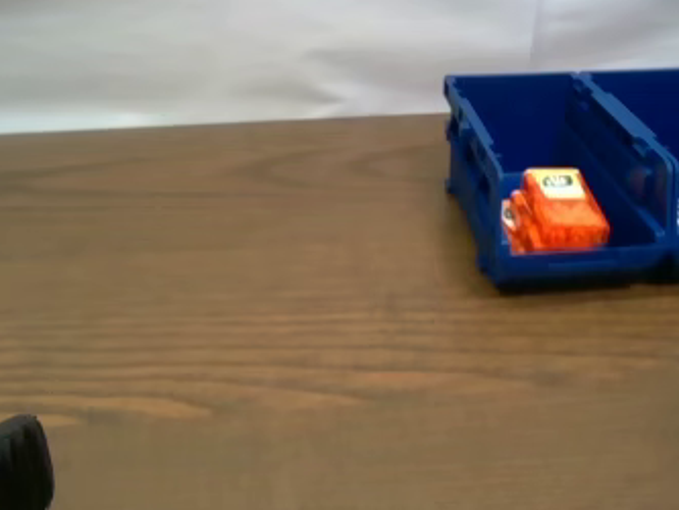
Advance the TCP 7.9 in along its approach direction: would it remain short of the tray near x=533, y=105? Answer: Yes.
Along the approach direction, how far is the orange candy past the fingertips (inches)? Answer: 11.3
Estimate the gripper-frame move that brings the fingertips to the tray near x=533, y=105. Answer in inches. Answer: right 4.0, down 2.5 and forward 15.7
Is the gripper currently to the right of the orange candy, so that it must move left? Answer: No.
